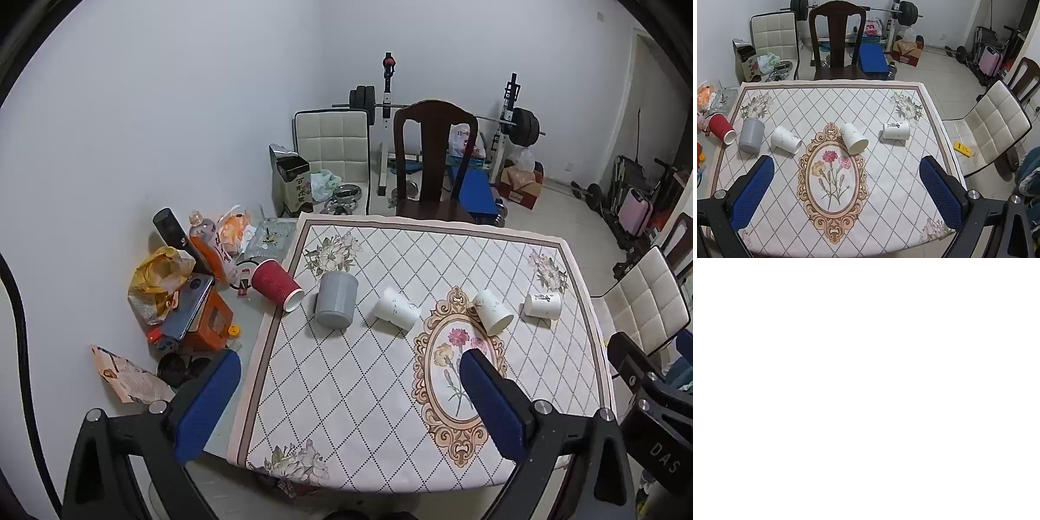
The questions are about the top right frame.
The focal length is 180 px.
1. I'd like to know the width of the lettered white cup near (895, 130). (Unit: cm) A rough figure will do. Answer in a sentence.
Measured across, the lettered white cup near (895, 130) comes to 6 centimeters.
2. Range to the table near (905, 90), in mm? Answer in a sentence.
The table near (905, 90) appears at a camera distance of 795 millimeters.
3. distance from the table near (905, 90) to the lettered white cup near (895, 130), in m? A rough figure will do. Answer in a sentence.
The segment joining the table near (905, 90) and the lettered white cup near (895, 130) has a length of 0.29 meters.
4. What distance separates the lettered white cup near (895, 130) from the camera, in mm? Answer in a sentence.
The lettered white cup near (895, 130) appears at a camera distance of 575 millimeters.
